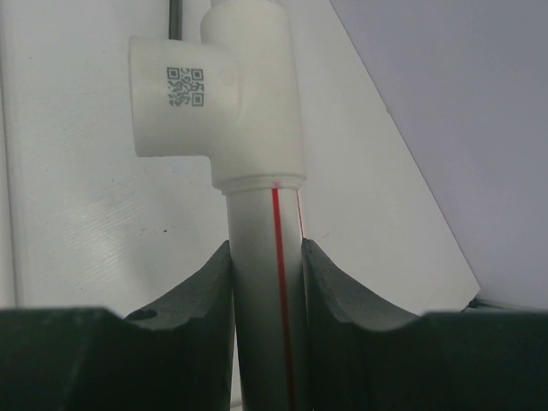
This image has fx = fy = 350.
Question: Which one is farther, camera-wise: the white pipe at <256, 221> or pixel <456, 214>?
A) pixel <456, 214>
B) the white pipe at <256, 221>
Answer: A

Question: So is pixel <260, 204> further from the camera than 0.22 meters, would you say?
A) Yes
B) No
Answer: B

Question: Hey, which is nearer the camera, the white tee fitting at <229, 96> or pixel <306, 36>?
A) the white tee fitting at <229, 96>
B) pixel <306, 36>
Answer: A

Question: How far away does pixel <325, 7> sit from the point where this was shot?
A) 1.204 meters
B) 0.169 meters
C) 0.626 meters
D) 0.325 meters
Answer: C

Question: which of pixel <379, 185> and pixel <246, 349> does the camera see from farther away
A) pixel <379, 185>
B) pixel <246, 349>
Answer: A

